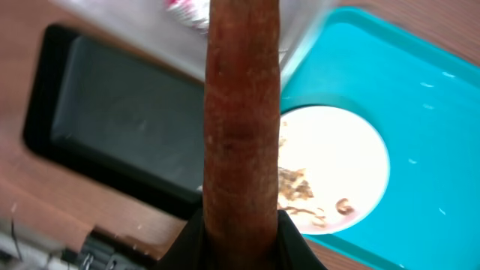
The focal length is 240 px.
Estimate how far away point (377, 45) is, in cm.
30.7
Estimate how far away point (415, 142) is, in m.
0.33
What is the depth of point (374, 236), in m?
0.37
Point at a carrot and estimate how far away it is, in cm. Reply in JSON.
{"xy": [242, 85], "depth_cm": 7.1}
